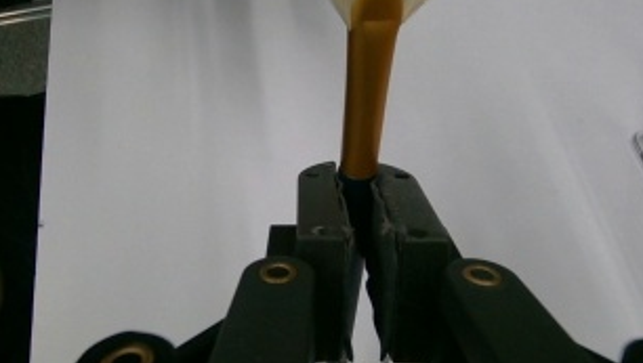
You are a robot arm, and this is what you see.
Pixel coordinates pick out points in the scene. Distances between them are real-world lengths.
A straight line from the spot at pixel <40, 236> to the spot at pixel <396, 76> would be 21.3 cm long.
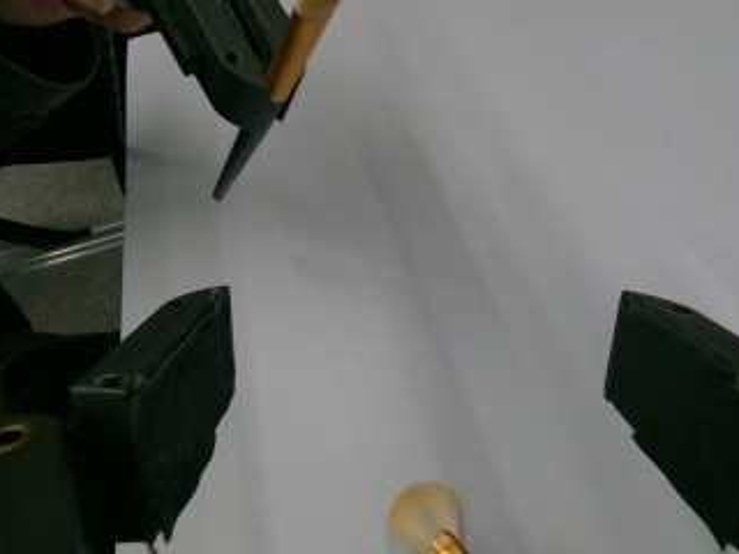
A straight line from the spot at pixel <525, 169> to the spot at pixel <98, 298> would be 101.0 cm long.
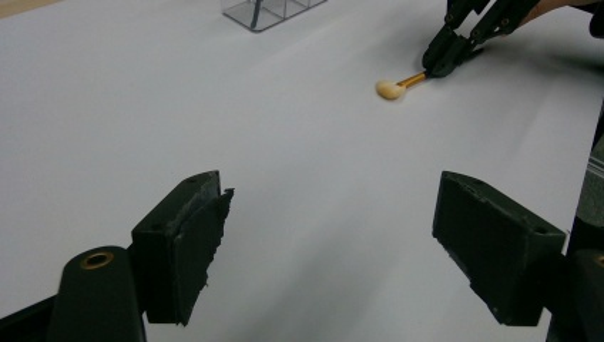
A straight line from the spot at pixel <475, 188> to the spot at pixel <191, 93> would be 24.0 cm long.
